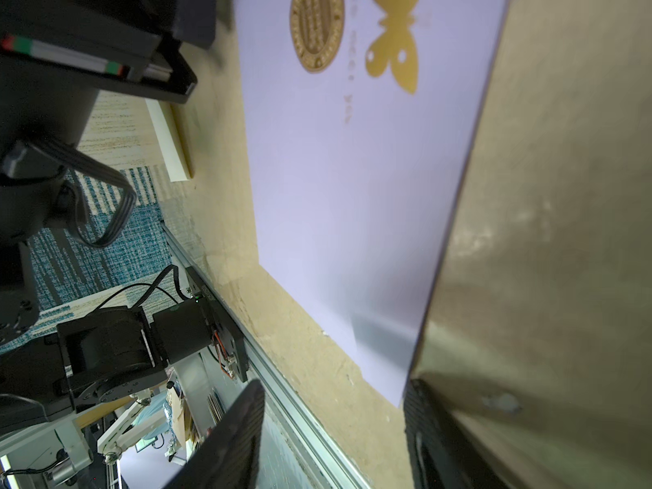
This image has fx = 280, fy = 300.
(1) Would advancing the gripper 5 cm along its pointing direction carry the fingertips beyond the point level with the round gold seal at 315,16? Answer in JSON.
Solution: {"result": true}
(2) In this image, should the gripper shift left or right to narrow the gap between itself and the gold butterfly at 394,48? Answer in JSON.
Solution: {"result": "right"}
(3) Please state how far the gold butterfly at 394,48 has to travel left/right, up/down and forward/back, in directions relative to the camera, to get to the round gold seal at 315,16. I need it in centimeters. Count right and down and forward as positive. Answer in JSON.
Solution: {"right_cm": -2.0, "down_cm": -1.9, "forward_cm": 1.6}
